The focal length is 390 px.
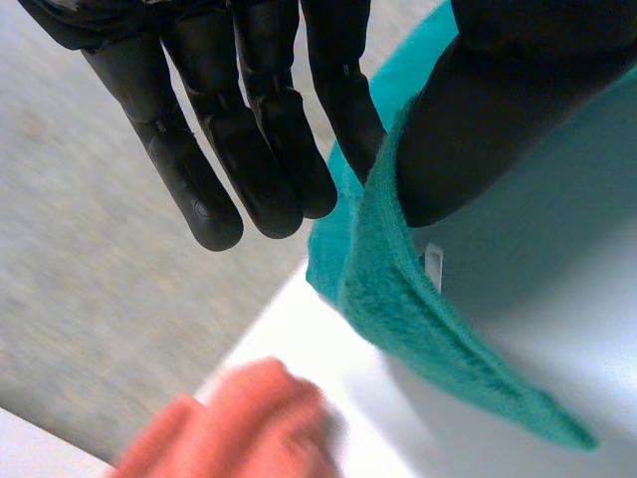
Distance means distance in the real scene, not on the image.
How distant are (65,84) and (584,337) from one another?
2.046 feet

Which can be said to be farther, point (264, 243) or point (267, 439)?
point (264, 243)

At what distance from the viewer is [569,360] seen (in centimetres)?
19.0

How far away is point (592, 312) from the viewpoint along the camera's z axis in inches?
7.79

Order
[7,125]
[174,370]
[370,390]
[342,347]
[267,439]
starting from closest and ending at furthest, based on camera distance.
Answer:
[267,439]
[370,390]
[342,347]
[7,125]
[174,370]

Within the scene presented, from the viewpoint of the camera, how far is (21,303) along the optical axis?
52.1 cm

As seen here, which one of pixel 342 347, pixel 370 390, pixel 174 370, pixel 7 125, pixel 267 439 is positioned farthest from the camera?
pixel 174 370

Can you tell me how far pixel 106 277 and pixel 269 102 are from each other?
51.2 centimetres

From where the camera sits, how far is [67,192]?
52.5 cm

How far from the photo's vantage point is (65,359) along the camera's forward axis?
544 millimetres

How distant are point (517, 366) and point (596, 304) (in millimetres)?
52

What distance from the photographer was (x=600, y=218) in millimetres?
231

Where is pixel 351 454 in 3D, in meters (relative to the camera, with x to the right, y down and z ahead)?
(0.022, 0.143, 0.261)

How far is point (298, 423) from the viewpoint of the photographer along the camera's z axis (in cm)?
23.5

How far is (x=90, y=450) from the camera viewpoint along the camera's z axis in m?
0.56

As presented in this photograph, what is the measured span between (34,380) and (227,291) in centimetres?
28.5

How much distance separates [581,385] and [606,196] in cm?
12.4

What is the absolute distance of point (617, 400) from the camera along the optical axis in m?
0.16

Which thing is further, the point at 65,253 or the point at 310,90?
the point at 310,90

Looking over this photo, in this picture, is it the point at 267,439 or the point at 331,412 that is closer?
the point at 267,439

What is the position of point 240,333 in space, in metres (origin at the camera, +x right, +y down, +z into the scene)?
(-0.125, 0.143, 0.616)

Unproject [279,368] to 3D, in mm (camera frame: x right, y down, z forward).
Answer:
(-26, 81, 249)
